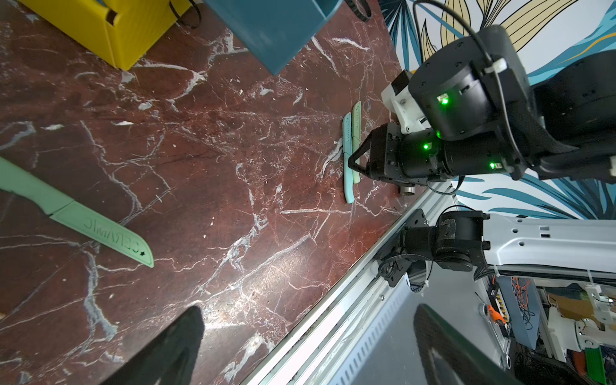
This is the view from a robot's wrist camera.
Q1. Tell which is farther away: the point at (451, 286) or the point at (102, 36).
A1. the point at (451, 286)

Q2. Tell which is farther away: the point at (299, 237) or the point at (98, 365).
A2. the point at (299, 237)

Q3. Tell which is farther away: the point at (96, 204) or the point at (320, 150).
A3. the point at (320, 150)

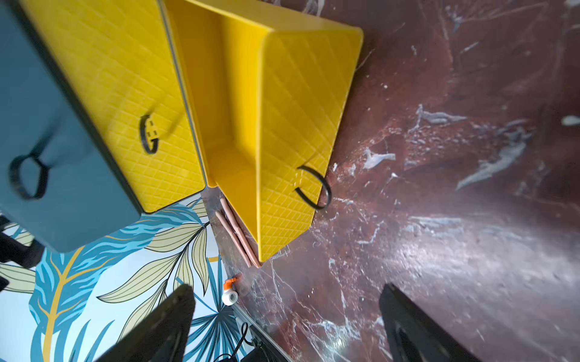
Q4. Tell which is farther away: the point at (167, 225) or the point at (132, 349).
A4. the point at (167, 225)

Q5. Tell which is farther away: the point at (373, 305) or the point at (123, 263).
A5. the point at (123, 263)

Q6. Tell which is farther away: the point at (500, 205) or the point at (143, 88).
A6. the point at (143, 88)

